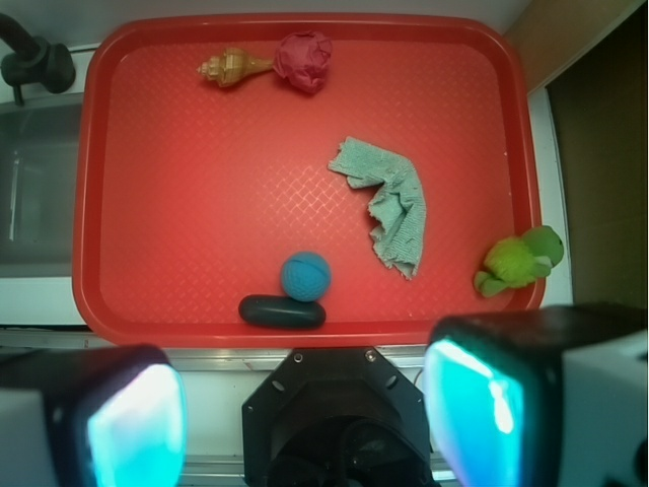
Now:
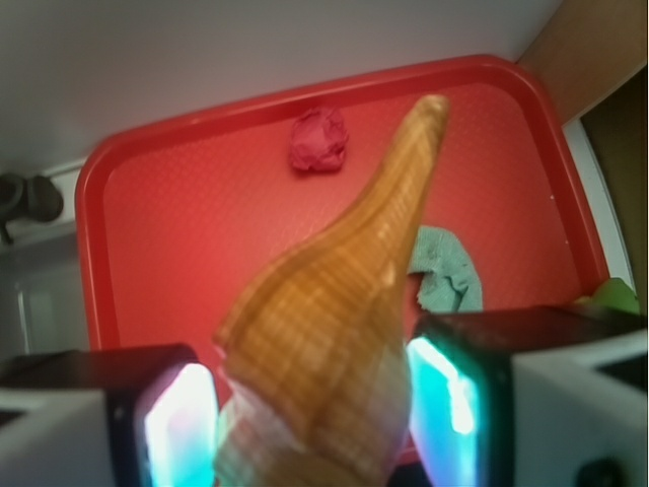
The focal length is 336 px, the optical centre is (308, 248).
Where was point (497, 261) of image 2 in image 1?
[445, 195]
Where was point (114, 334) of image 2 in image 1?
[98, 194]
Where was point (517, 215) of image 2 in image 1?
[471, 161]
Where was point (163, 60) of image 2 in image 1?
out of view
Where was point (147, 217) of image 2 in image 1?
[148, 100]
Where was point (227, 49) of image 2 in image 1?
out of view
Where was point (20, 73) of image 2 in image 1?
out of view
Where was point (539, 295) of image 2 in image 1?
[476, 232]
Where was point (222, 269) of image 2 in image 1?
[205, 155]
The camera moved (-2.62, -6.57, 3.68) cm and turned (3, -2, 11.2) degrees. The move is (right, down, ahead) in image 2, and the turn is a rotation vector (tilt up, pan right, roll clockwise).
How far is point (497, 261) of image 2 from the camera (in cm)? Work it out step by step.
Same point in image 1: (445, 195)
Lens distortion: small
With the camera's turn undone = (445, 195) rotated by (-3, 2, -11.2) degrees = (446, 185)
Parallax in y = 185 − 261 = -76 px
Pixels from centre = 185 − 248 = -63 px
Depth = (focal length × move down − pixels from centre × move ahead) / parallax = (336 × (-6.57) − (-63) × 3.68) / (-76) = (-2207.52 − (-231.84)) / (-76) = -1975.68 / (-76) = 26.0 cm
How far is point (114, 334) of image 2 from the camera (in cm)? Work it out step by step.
Same point in image 1: (98, 194)
Lens distortion: too large to triangulate
Depth ≈ 26.3 cm
